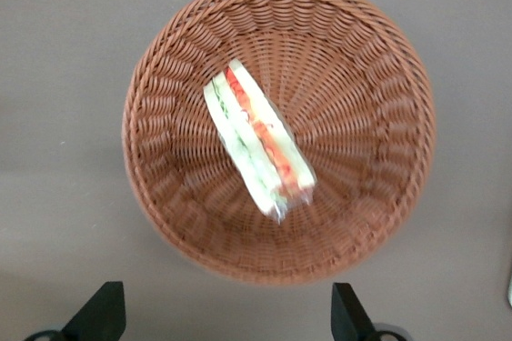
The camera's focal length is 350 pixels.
How wide is the basket at (373, 180), so I know how far to open the claw? (Unit: millimetres) Just the number. Answer: 289
Depth reading at the basket at (373, 180)? (Unit: millimetres) Just the number. Answer: 375
How far from the sandwich at (260, 143) is the basket at (373, 180)? (Unit: millimetres) Just the number. Answer: 149
Estimate depth: the sandwich at (260, 143). (Unit: millimetres) Just the number. Answer: 293
